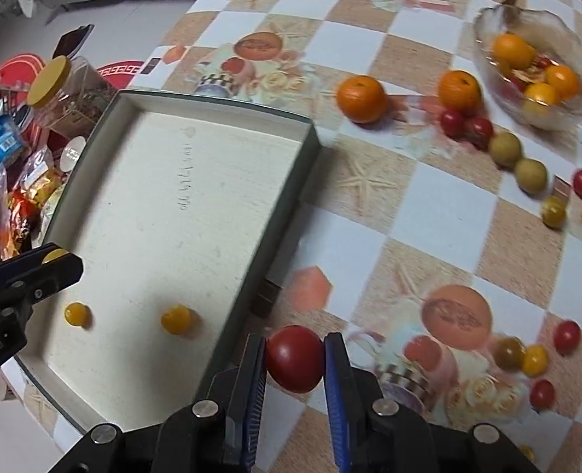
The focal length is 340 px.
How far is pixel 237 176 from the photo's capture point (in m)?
0.259

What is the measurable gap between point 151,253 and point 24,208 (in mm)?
406

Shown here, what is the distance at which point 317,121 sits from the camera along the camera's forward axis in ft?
0.859

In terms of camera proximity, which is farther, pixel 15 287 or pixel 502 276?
pixel 502 276

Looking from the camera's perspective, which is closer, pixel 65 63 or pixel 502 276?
pixel 502 276

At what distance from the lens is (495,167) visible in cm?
21.9

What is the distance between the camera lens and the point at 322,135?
10.15 inches

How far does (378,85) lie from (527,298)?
0.187 metres

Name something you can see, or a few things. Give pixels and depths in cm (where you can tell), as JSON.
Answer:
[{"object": "shallow rectangular cream tray", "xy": [192, 193], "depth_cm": 26.4}, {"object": "clear glass fruit bowl", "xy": [569, 116]}]

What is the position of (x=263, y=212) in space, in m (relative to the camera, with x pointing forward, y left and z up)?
(0.246, 0.020, 0.018)

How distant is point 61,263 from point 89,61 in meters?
1.677

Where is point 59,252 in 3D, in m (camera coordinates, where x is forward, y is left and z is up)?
(0.177, 0.147, -0.007)

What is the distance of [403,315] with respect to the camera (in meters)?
0.209

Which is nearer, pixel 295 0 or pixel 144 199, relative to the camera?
pixel 144 199

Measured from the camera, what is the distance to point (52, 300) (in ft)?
0.902

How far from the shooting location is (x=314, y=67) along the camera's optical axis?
0.911ft

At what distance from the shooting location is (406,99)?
0.250 m

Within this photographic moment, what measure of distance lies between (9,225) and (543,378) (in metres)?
0.713
